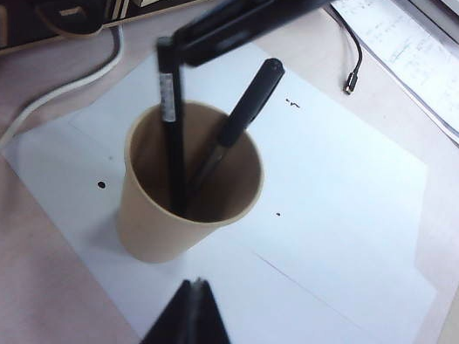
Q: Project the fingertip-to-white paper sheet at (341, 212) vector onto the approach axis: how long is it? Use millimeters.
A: 210 mm
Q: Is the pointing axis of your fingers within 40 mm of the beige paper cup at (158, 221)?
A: Nope
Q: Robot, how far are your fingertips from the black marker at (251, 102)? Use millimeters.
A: 127 mm
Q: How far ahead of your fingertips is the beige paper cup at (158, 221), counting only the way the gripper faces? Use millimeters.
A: 84 mm
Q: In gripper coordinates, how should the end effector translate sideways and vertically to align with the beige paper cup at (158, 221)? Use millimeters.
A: Left 30 mm / down 51 mm
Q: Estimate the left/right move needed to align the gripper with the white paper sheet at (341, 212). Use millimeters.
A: Right 100 mm
